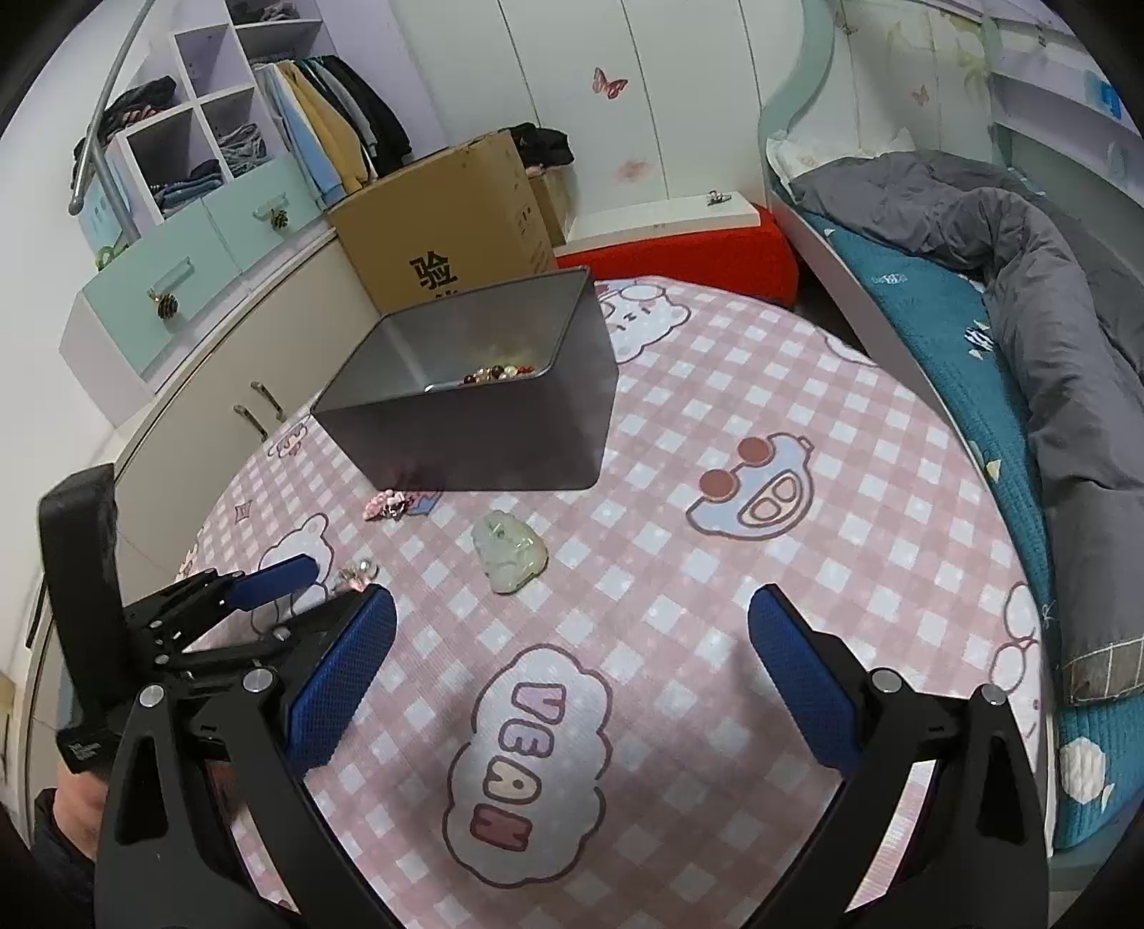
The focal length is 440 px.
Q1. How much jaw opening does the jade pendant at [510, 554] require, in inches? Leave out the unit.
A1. 1.2

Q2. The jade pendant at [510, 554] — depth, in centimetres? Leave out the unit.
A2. 19.0

